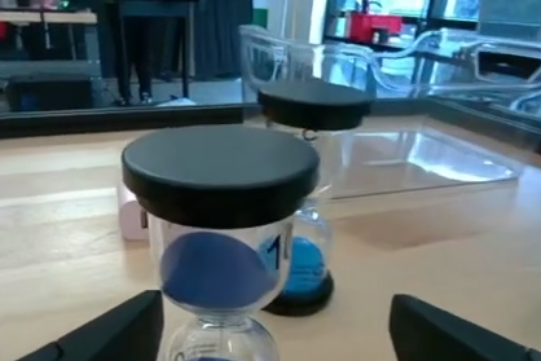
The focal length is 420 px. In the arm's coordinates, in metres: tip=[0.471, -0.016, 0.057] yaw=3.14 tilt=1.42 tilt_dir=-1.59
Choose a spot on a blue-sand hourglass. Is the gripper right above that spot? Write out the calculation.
Blue-sand hourglass: pixel (221, 180)
Going straight down, the gripper lands at: (274, 310)
Error right in the picture ~ -0.017 m
Error up in the picture ~ -0.007 m, ignoring height (the point only appears above the landing spot because of the viewpoint)
Picture right, in the arm's axes = (cos(yaw), sin(yaw)) = (cos(3.14), sin(3.14)) = (-1.000, 0.002)
Picture up, in the arm's axes = (-sin(yaw), cos(yaw)) = (-0.002, -1.000)
Move = error right * picture right + error up * picture up = -0.017 * (-1.000, 0.002) + (-0.007) * (-0.002, -1.000) = (0.017, 0.007) m
New position = tip + move = (0.471, -0.016) + (0.017, 0.007) = (0.488, -0.009) m
Distance to move = sqrt(0.017**2 + 0.007**2) = 0.018 m
Lined up (within 0.02 m)? 0.018 < 0.02, so yes
